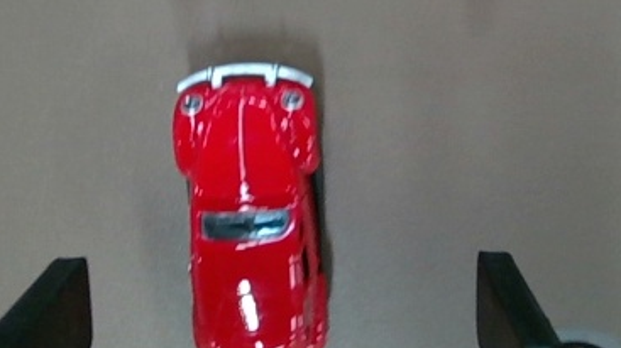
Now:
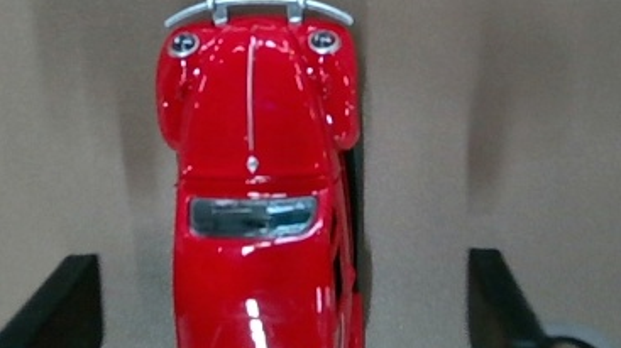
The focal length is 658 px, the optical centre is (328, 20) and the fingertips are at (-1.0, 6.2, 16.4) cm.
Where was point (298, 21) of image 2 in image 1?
[273, 84]
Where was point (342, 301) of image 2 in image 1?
[309, 280]
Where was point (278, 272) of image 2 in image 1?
[263, 262]
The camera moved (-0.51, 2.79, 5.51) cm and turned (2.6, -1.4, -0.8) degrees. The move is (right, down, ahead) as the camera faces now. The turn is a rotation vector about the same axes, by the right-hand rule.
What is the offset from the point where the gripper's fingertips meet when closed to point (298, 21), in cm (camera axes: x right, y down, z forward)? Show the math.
Match in image 1: (273, 84)
Lens distortion: small
Corrected for the turn = (273, 84) rotated by (-2.6, 1.4, 0.8) degrees = (288, 113)
Disparity in y = 113 - 21 = 92 px
Pixels from centre = 113 - 20 = 93 px
Depth = (focal length · move down - pixels from centre · move ahead) / disparity = (658 · 2.79 - 93 · 5.51) / 92 = (1835.82 - 512.43) / 92 = 1323.39 / 92 = 14.4 cm
Right of the camera = (x - centre x) · depth / focal length = (298 - 328) · 14.4 / 658 = -0.7 cm
Down from the camera = (y - centre y) · depth / focal length = (21 - 20) · 14.4 / 658 = 0.0 cm
Offset = (right, down, depth) - fingertips = (-0.7, 0.0, 14.4) - (-1.0, 6.2, 16.4) = (0.3, -6.2, -2.0) cm
Would closing now pinch that exact spot? no
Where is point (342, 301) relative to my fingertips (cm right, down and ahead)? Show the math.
Match in image 1: (309, 280)
Lens distortion: small
Corrected for the turn = (309, 280) rotated by (-2.6, 1.4, 0.8) degrees = (321, 315)
Disparity in x = 321 - 342 = -21 px
Pixels from centre = 321 - 328 = -7 px
Depth = (focal length · move right - pixels from centre · move ahead) / disparity = (658 · (-0.51) - (-7) · 5.51) / (-21) = (-335.58 - (-38.57)) / (-21) = -297.01 / (-21) = 14.1 cm
Right of the camera = (x - centre x) · depth / focal length = (342 - 328) · 14.1 / 658 = 0.3 cm
Down from the camera = (y - centre y) · depth / focal length = (301 - 20) · 14.1 / 658 = 6.0 cm
Offset = (right, down, depth) - fingertips = (0.3, 6.0, 14.1) - (-1.0, 6.2, 16.4) = (1.3, -0.2, -2.3) cm
Would closing now pinch that exact spot? yes
